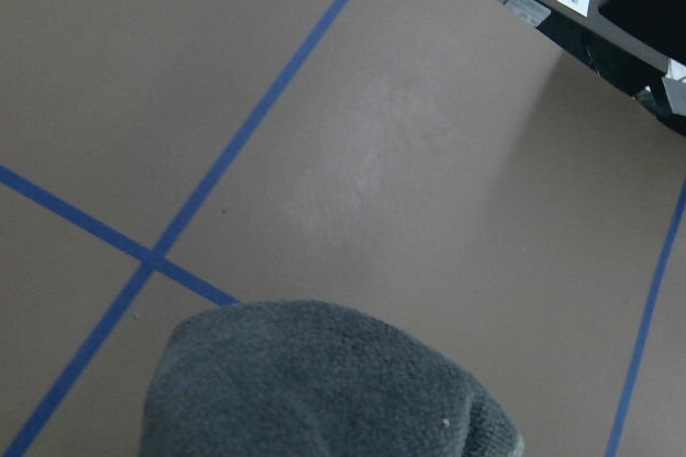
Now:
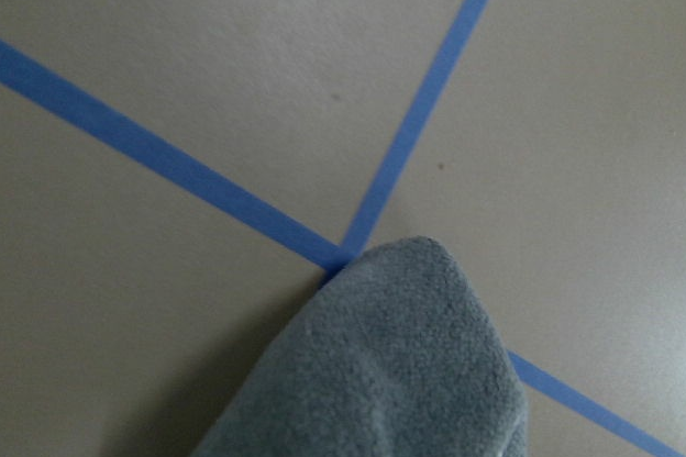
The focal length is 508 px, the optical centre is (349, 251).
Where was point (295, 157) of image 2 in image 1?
[125, 203]
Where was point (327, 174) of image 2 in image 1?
[145, 212]
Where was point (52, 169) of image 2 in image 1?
out of view
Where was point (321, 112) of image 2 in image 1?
[143, 182]
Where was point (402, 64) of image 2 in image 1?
[196, 159]
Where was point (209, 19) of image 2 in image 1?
[83, 143]
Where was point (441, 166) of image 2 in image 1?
[224, 211]
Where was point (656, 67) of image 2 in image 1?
[403, 156]
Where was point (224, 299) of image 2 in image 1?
[78, 272]
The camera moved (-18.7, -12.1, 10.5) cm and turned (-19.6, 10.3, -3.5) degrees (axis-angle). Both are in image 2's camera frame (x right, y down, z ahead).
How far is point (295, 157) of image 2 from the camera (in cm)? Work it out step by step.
Match in image 1: (125, 203)
Lens distortion: small
Corrected for the turn = (125, 203) rotated by (19.6, -10.3, 3.5) degrees = (-19, -24)
Disparity in x = -19 - 295 = -314 px
Pixels from centre = -19 - 349 = -368 px
Depth = (focal length * move right - pixels from centre * move ahead) / disparity = (508 * (-18.7) - (-368) * 10.5) / (-314) = (-9499.6 - (-3864)) / (-314) = -5635.6 / (-314) = 17.9 cm
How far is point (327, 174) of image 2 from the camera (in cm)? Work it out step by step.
Match in image 1: (145, 212)
Lens distortion: small
Corrected for the turn = (145, 212) rotated by (19.6, -10.3, 3.5) degrees = (9, -9)
Disparity in x = 9 - 327 = -318 px
Pixels from centre = 9 - 349 = -340 px
Depth = (focal length * move right - pixels from centre * move ahead) / disparity = (508 * (-18.7) - (-340) * 10.5) / (-318) = (-9499.6 - (-3570)) / (-318) = -5929.6 / (-318) = 18.6 cm
